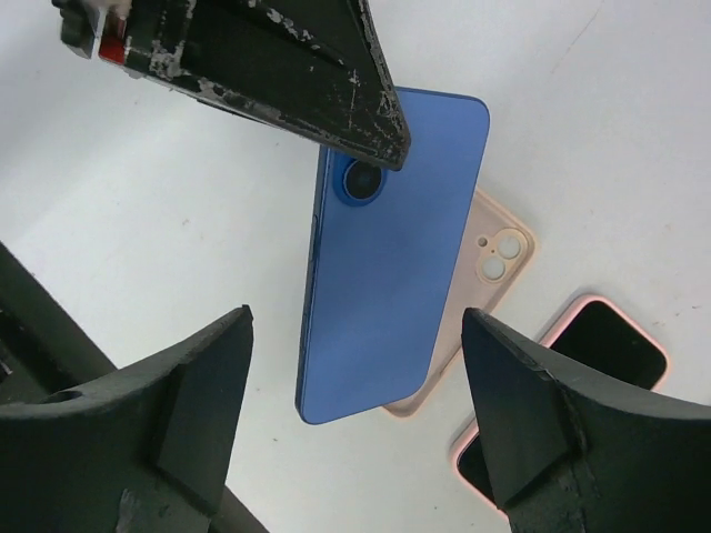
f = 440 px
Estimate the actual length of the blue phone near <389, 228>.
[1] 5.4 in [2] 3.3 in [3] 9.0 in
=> [1]
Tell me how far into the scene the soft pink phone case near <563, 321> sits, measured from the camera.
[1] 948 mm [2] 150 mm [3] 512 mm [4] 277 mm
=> [4]
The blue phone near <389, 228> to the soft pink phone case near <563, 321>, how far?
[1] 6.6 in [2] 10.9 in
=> [1]
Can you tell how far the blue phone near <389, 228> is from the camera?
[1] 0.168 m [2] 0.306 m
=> [1]
